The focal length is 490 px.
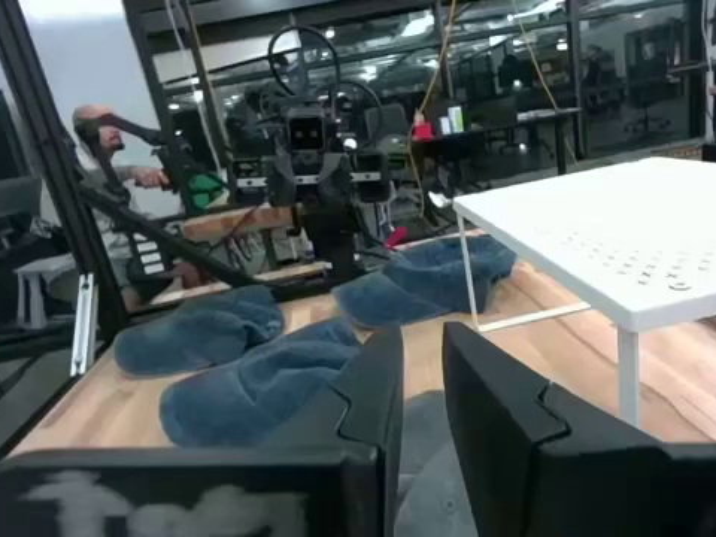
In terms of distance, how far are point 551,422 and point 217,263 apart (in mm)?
736

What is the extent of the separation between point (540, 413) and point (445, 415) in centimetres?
31.8

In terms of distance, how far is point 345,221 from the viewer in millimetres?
763

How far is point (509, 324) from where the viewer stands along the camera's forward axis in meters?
0.550

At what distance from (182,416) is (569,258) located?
0.354 metres

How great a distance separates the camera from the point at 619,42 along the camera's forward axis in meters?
4.438

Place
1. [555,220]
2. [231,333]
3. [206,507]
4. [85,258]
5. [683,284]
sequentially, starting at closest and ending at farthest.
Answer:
[206,507] → [683,284] → [555,220] → [231,333] → [85,258]

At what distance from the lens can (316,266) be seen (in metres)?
0.843

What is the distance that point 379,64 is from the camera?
4.636 meters

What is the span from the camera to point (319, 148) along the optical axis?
0.584 meters

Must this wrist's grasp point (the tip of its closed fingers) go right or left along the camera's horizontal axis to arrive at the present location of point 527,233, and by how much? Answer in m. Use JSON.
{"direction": "right", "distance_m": 0.104}

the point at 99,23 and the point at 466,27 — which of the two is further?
the point at 466,27

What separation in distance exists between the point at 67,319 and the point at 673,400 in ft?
2.763

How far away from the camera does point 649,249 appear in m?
0.268

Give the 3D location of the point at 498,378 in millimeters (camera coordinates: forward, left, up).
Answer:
(77, -23, -17)

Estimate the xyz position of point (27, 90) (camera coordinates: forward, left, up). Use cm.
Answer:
(64.8, 42.8, 23.1)

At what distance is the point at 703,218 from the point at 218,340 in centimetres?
50.5

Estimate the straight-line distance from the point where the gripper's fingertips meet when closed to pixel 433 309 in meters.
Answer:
0.509

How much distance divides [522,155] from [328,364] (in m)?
4.669

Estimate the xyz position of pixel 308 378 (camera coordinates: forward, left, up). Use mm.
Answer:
(449, 45, -100)

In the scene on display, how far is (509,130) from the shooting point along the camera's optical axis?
4.606 metres

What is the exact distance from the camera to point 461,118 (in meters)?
4.578

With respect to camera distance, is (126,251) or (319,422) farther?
(126,251)

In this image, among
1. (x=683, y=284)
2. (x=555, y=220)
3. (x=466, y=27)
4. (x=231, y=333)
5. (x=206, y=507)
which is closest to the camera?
(x=206, y=507)

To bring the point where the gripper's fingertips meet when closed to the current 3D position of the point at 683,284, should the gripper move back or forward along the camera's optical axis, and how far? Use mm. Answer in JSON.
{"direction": "forward", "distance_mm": 110}

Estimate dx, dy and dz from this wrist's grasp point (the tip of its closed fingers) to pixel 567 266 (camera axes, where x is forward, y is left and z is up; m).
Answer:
(0.158, -0.101, 0.019)
